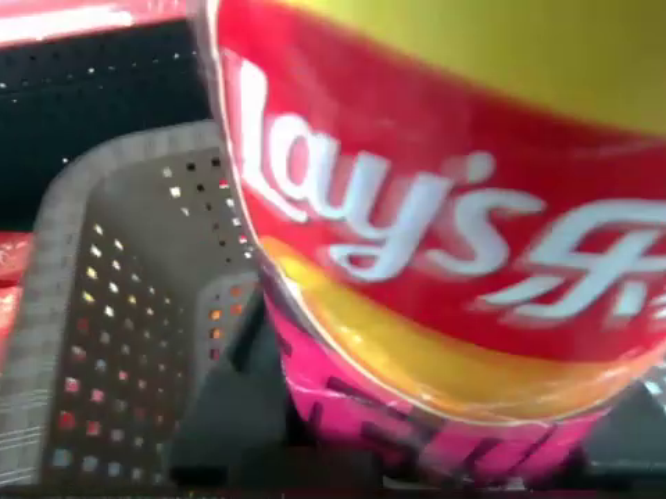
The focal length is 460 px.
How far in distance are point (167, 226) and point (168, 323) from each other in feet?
0.16

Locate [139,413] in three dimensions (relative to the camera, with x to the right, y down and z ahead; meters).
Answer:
(-0.079, 0.068, 0.194)

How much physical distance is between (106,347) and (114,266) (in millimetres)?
38

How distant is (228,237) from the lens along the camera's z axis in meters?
0.25

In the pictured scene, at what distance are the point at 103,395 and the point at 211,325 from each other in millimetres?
81

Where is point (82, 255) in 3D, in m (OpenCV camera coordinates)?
(-0.101, 0.003, 0.192)

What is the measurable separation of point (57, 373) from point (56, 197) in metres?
0.09

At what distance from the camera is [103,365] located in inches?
7.18

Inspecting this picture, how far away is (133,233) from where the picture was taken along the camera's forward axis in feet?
0.73

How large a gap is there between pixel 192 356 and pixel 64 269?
0.08 m

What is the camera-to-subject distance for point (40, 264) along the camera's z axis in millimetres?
188

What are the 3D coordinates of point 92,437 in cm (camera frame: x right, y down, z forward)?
(-8.4, 6.6, 16.6)

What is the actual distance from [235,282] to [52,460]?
5.07 inches

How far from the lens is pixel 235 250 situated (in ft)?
0.83

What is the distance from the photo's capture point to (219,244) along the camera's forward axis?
0.25 m

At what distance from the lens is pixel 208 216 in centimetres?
23.6

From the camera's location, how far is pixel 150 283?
227mm

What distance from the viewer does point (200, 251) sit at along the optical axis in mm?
247
